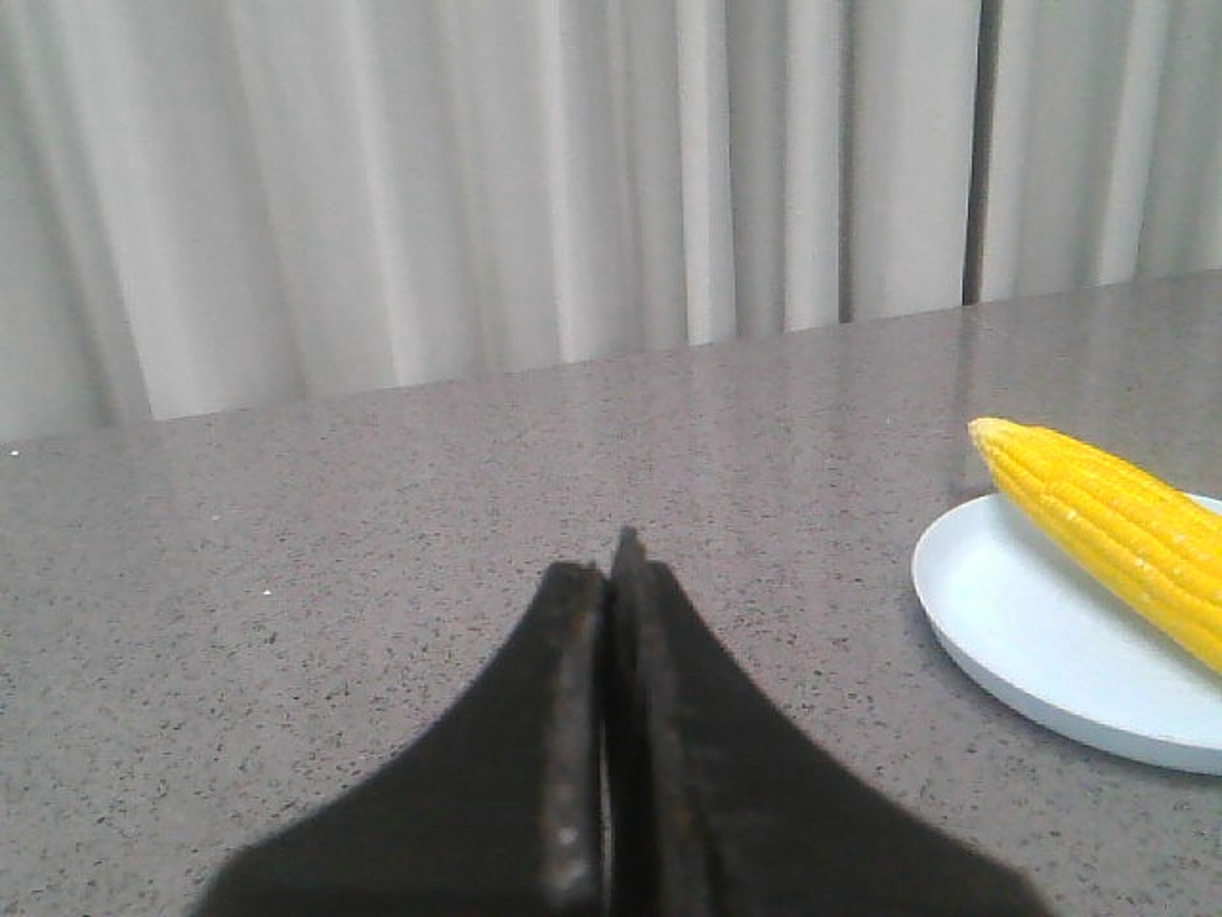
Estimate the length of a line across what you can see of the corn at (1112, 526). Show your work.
Actual span ~ 4.8 cm
Opposite edges: (1082, 564), (1152, 476)
Apparent span = sqrt((1152 - 1082)**2 + (564 - 476)**2) = 112 px
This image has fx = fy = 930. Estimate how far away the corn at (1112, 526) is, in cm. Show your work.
Depth = focal length * actual span / apparent span = 930 * 4.8 / 112 = 39.9 cm
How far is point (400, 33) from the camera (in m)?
0.656
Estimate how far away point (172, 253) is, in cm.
66.5
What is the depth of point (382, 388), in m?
0.743
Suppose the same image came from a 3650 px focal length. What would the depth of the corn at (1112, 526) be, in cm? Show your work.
Depth = focal length * actual span / apparent span = 3650 * 4.8 / 112 = 156.4 cm
